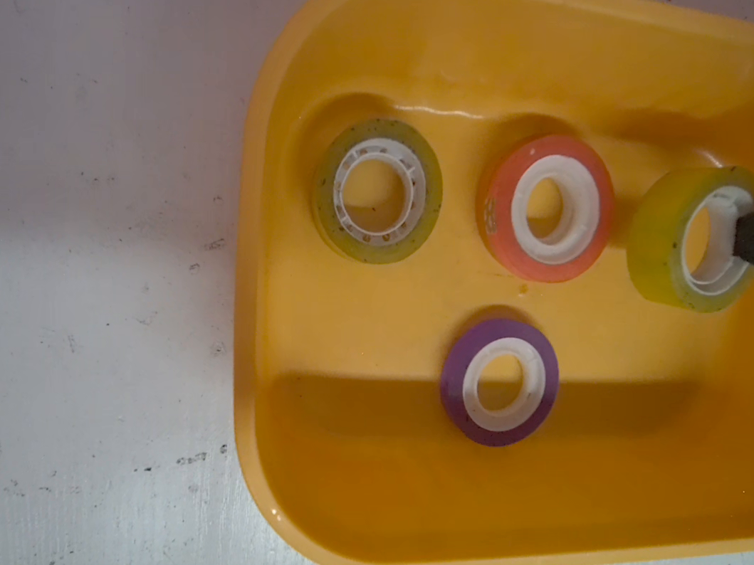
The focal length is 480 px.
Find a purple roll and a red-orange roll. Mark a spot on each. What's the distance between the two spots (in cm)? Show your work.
Purple roll: pixel (451, 381), depth: about 20.8 cm
Red-orange roll: pixel (496, 209), depth: about 19.3 cm
Gap across the image: about 6.8 cm
Depth gap = 20.8 - 19.3 = 1.5 cm
Straight-line distance = sqrt(gap across the image^2 + depth gap^2) = sqrt(6.8^2 + 1.5^2) = 7.0 cm
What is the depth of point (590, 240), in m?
0.198
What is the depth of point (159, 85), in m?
0.172
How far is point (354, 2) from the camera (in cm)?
12.3
